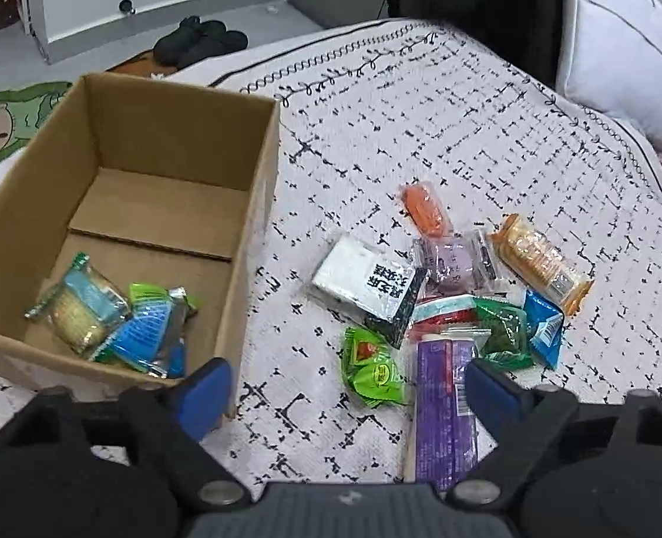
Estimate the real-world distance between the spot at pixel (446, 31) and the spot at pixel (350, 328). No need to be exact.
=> 0.49 metres.
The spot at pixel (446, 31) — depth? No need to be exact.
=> 0.54 metres.
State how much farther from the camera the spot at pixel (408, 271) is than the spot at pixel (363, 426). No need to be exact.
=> 0.04 metres.
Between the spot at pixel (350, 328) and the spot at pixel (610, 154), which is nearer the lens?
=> The spot at pixel (350, 328).
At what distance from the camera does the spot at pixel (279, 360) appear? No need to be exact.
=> 0.27 metres.
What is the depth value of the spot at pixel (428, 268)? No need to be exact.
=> 0.32 metres.
